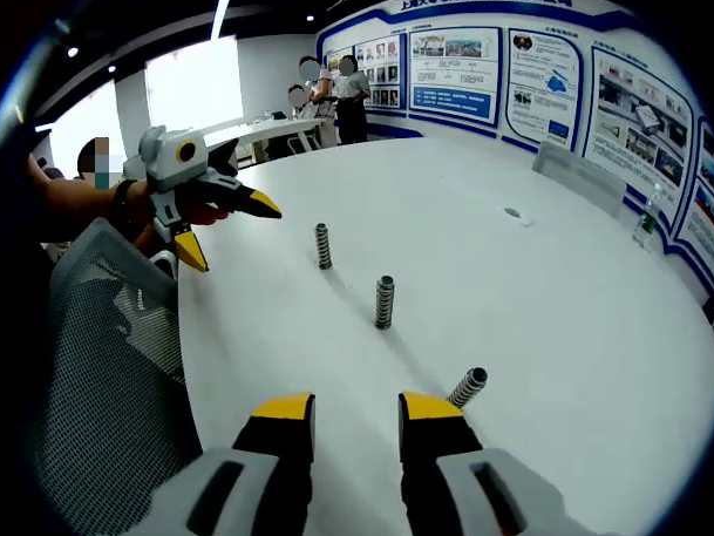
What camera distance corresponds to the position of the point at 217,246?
0.355 metres

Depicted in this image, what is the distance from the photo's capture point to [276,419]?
0.076 m

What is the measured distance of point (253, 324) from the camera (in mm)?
236

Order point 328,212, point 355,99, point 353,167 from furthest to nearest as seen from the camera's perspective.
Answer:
point 355,99 > point 353,167 > point 328,212

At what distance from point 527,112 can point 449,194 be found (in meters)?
1.874

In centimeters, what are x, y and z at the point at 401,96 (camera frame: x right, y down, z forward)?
(53.6, -209.1, 245.5)

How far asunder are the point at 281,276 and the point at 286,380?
14.0cm

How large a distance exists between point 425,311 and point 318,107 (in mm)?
2563

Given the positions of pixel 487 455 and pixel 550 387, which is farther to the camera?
pixel 550 387

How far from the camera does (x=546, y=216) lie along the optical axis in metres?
0.434

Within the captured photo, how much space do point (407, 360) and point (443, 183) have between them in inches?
18.32

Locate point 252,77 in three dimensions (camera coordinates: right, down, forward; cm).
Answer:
(-181.7, -336.0, 309.8)

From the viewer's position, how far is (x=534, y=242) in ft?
1.141

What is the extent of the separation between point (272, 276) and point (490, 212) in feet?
1.327

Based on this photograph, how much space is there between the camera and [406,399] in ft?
0.306

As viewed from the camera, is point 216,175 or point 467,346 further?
point 216,175

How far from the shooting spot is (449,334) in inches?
8.68

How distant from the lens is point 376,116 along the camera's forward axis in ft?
9.760

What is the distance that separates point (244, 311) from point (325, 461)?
0.177 meters

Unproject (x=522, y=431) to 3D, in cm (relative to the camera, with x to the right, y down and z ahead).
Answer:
(13.7, 13.2, 13.6)

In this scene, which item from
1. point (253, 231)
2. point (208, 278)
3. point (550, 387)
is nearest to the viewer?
point (550, 387)

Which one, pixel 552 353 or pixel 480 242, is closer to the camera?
pixel 552 353

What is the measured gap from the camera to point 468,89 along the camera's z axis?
1.719 metres
